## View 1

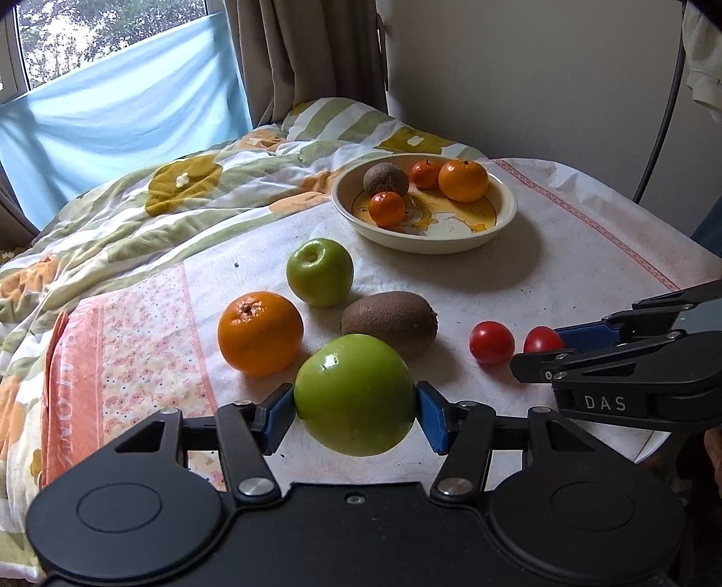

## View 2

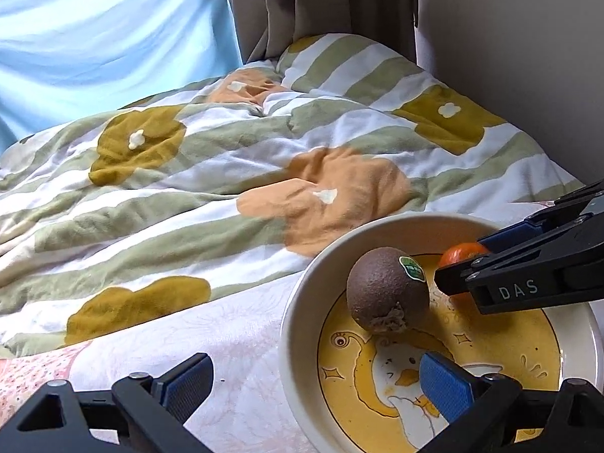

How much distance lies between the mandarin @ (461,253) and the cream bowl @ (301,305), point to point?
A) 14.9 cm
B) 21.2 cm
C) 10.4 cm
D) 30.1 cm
C)
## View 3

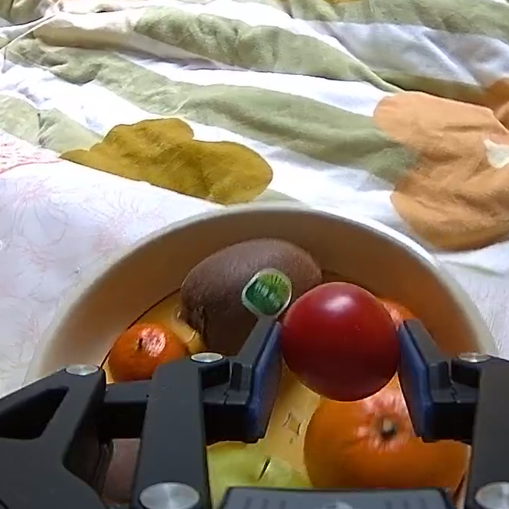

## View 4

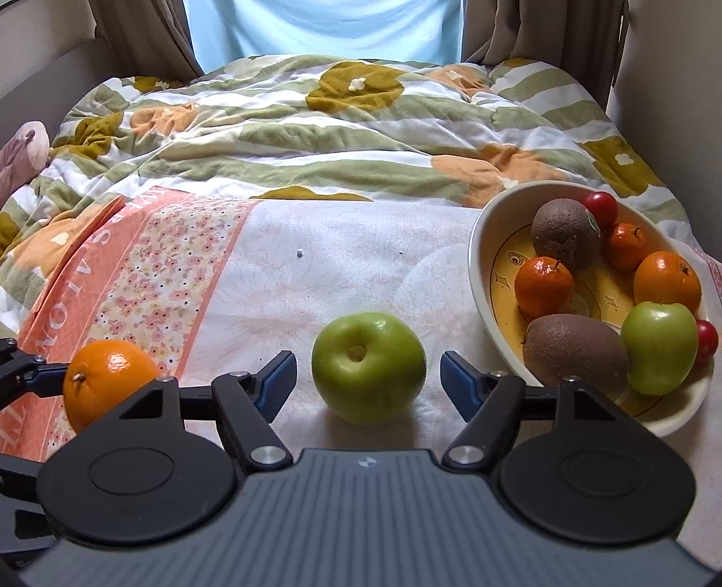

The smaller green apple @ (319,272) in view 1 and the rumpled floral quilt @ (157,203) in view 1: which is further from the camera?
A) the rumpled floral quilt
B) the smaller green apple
A)
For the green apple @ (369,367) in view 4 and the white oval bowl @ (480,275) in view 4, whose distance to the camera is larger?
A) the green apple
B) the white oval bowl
B)
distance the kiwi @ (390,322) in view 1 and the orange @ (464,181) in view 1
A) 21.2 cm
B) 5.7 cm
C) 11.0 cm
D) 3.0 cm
A)
